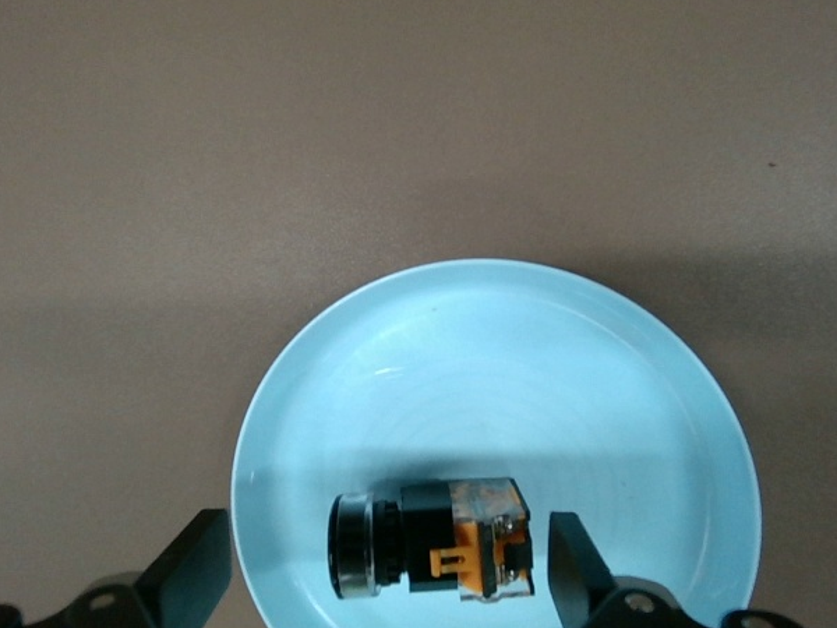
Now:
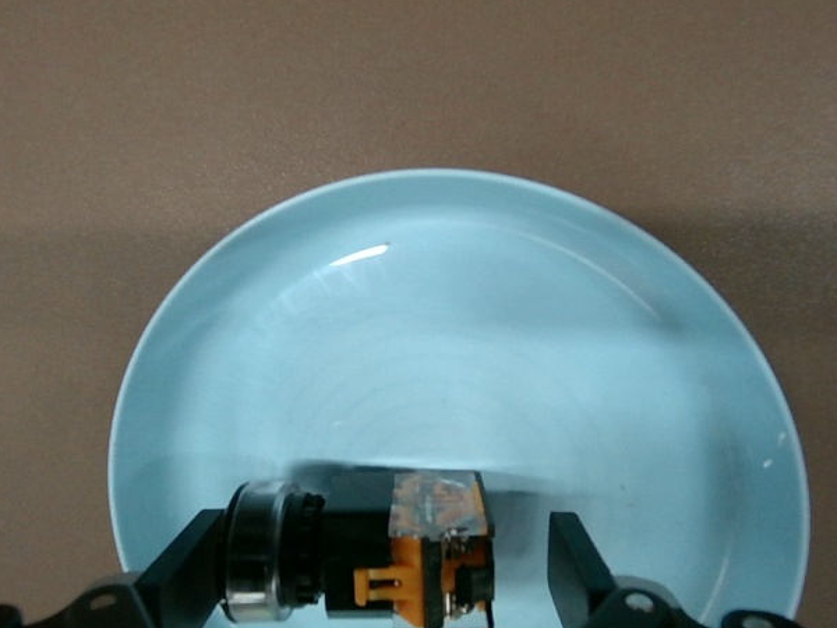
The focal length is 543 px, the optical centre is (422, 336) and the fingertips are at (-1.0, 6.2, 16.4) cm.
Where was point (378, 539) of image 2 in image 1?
[445, 527]
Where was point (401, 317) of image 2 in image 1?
[446, 363]
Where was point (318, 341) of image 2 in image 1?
[384, 384]
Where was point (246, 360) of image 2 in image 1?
[330, 401]
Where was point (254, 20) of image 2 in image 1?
[327, 155]
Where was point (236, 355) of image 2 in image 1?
[322, 398]
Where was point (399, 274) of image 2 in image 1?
[445, 331]
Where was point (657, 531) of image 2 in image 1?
[652, 516]
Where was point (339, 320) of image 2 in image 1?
[400, 368]
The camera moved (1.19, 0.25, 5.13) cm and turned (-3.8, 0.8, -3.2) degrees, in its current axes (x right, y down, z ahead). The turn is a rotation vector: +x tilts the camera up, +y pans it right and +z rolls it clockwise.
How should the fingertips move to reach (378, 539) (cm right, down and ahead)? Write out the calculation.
Match in image 1: (445, 527)
Lens distortion: small
With the camera's turn undone = (445, 527) rotated by (3.8, -0.8, 3.2) degrees = (428, 488)
Parallax in y = 488 - 539 = -51 px
Pixels from centre = 488 - 336 = 152 px
Depth = (focal length * move down - pixels from centre * move ahead) / parallax = (543 * 0.25 - 152 * 5.13) / (-51) = (135.75 - 779.76) / (-51) = -644.01 / (-51) = 12.6 cm
Right of the camera = (x - centre x) * depth / focal length = (378 - 422) * 12.6 / 543 = -1.0 cm
Down from the camera = (y - centre y) * depth / focal length = (539 - 336) * 12.6 / 543 = 4.7 cm
From the fingertips = (right, down, depth) - fingertips = (-1.0, 4.7, 12.6) - (-1.0, 6.2, 16.4) = (0.0, -1.5, -3.8) cm
Would closing now pinch that exact spot? no
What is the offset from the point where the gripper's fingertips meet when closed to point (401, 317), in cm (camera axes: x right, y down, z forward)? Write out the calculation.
Match in image 1: (446, 363)
Lens distortion: small
With the camera's turn undone = (446, 363) rotated by (3.8, -0.8, 3.2) degrees = (438, 328)
Parallax in x = 438 - 401 = 37 px
Pixels from centre = 438 - 422 = 16 px
Depth = (focal length * move right - pixels from centre * move ahead) / parallax = (543 * 1.19 - 16 * 5.13) / 37 = (646.17 - 82.08) / 37 = 564.09 / 37 = 15.2 cm
Right of the camera = (x - centre x) * depth / focal length = (401 - 422) * 15.2 / 543 = -0.6 cm
Down from the camera = (y - centre y) * depth / focal length = (317 - 336) * 15.2 / 543 = -0.5 cm
From the fingertips = (right, down, depth) - fingertips = (-0.6, -0.5, 15.2) - (-1.0, 6.2, 16.4) = (0.4, -6.7, -1.2) cm
Would closing now pinch that exact spot? no
